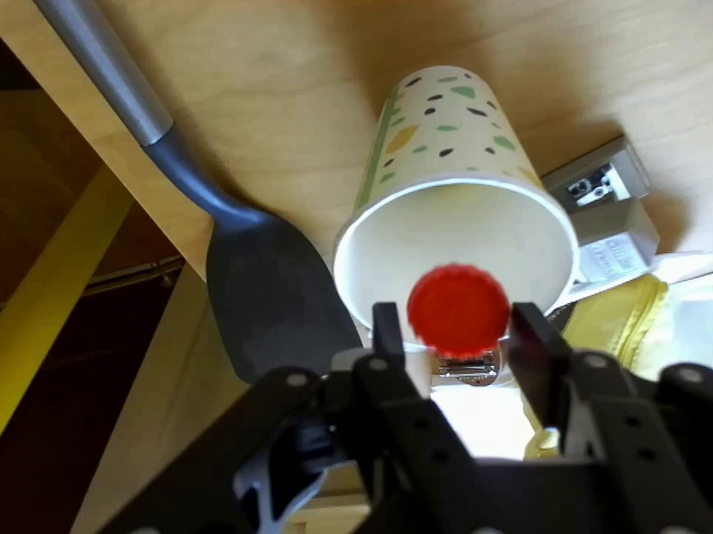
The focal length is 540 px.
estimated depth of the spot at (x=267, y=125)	11.3 inches
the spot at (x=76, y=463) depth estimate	41.8 inches
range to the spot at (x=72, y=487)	40.4 inches
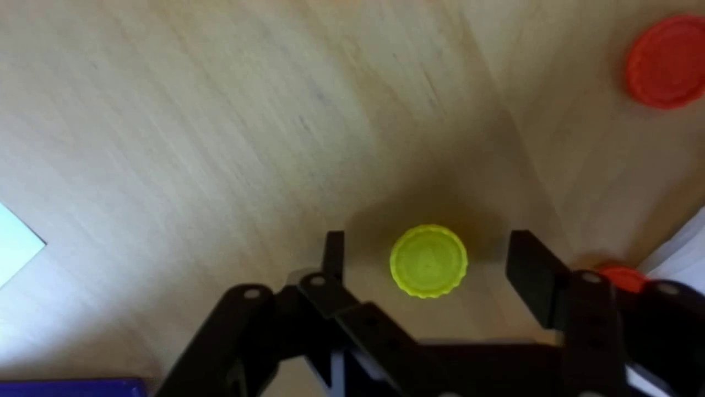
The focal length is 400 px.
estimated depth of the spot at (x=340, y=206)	6.5 inches
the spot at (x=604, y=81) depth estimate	6.0 inches
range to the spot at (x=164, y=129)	6.2 inches
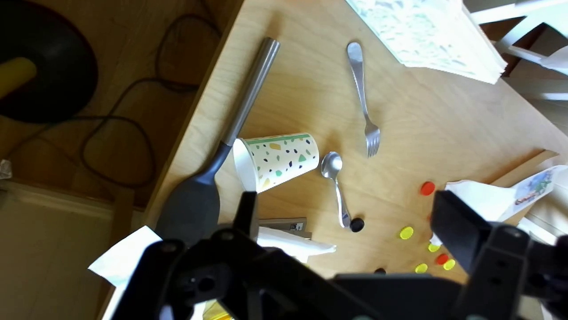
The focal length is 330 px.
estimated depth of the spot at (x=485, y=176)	29.2 inches
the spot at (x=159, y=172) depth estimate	48.2 inches
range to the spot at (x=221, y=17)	42.5 inches
